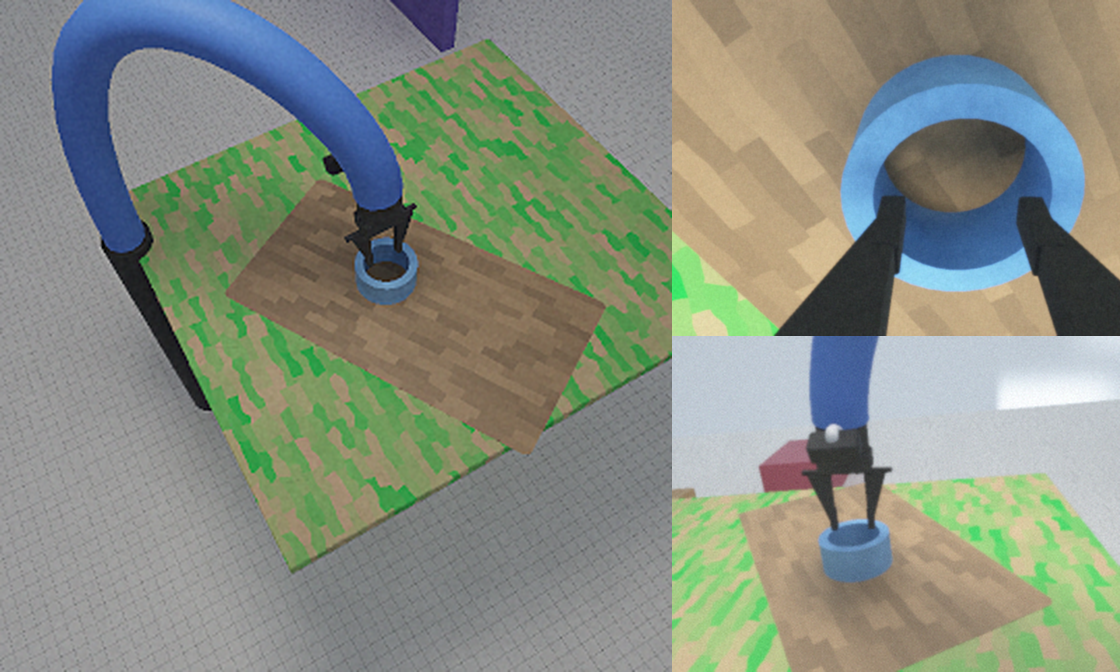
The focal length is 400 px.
Which one is more in the foreground, the spot at pixel (965, 4) or the spot at pixel (962, 200)?
=> the spot at pixel (965, 4)
Which is nearer to us in this shot, the spot at pixel (999, 61) or the spot at pixel (1009, 284)?
=> the spot at pixel (999, 61)
What is the distance between the camera and the spot at pixel (689, 41)?
=> roughly 0.191m
From the camera, how far is the spot at pixel (913, 324)?
=> roughly 0.273m
Does the spot at pixel (888, 99) fall at a range of less than 0.2m from the camera? Yes or no?
=> yes
In three-dimensional space, how far apart are the spot at pixel (1009, 284) and the spot at pixel (999, 61)?
=> roughly 0.143m
